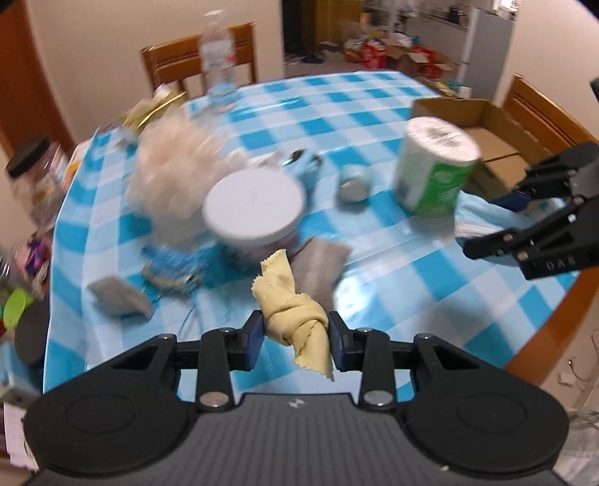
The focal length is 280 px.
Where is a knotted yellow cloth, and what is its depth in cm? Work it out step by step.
Pixel: (296, 321)
Opposite edges: (269, 337), (320, 305)
Apparent size = √((320 - 269)² + (337 - 305)²) = 60 px
Physical size ≈ 3.3 cm
Distance from the camera = focal length · physical size / apparent size = 280 · 3.3 / 60 = 15.4 cm
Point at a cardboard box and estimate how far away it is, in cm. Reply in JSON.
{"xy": [508, 147], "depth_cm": 44.6}
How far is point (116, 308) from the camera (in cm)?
25.7
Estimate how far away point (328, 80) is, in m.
0.64
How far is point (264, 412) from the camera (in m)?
0.06
